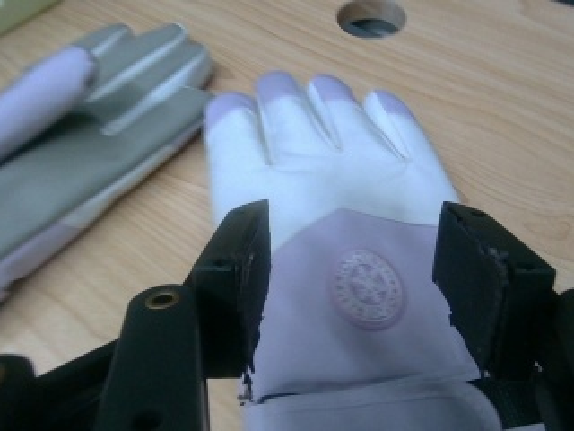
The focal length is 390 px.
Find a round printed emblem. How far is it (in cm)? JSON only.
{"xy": [366, 290], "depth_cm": 13.9}
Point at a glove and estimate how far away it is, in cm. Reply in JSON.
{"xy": [65, 139], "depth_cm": 19.5}
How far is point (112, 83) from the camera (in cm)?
22.2
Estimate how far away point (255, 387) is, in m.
0.134
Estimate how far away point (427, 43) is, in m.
0.263
